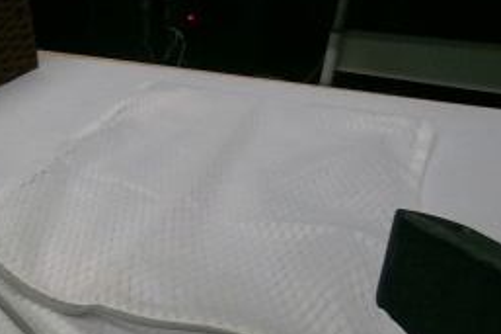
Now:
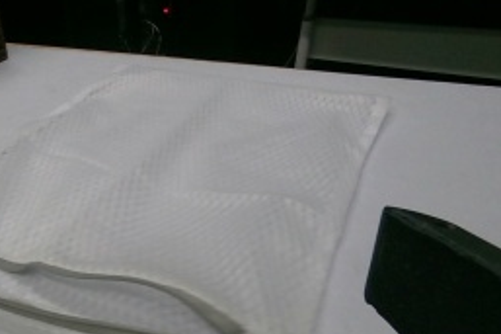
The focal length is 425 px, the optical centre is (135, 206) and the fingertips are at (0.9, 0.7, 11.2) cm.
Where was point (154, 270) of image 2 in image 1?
[234, 317]
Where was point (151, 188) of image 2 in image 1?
[203, 217]
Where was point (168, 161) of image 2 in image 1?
[214, 187]
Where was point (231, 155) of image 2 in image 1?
[277, 181]
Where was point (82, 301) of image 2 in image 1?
out of view
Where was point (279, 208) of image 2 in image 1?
[350, 242]
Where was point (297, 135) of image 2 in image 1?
[343, 161]
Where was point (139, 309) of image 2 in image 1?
out of view
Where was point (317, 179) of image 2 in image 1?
[380, 208]
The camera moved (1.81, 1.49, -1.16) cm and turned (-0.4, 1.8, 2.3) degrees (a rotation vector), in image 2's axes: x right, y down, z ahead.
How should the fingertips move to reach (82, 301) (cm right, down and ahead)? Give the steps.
Match in image 1: out of view, so can't triangulate
Depth by eye ≈ 21.7 cm
Right of the camera = (x - centre x) × depth / focal length = (82 - 135) × 21.7 / 425 = -2.7 cm
Down from the camera = (y - centre y) × depth / focal length = (301 - 206) × 21.7 / 425 = 4.9 cm
Offset = (right, down, depth) - fingertips = (-2.7, 4.9, 21.7) - (0.9, 0.7, 11.2) = (-3.6, 4.2, 10.5) cm
If I closed now, would that point be between the fingertips? no
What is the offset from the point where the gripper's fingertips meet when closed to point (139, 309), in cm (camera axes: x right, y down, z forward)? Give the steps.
Match in image 1: out of view, so can't triangulate
Depth by eye ≈ 21.0 cm
Right of the camera = (x - centre x) × depth / focal length = (139 - 135) × 21.0 / 425 = 0.2 cm
Down from the camera = (y - centre y) × depth / focal length = (309 - 206) × 21.0 / 425 = 5.1 cm
Offset = (right, down, depth) - fingertips = (0.2, 5.1, 21.0) - (0.9, 0.7, 11.2) = (-0.7, 4.4, 9.8) cm
If I closed now, would that point be between the fingertips? no
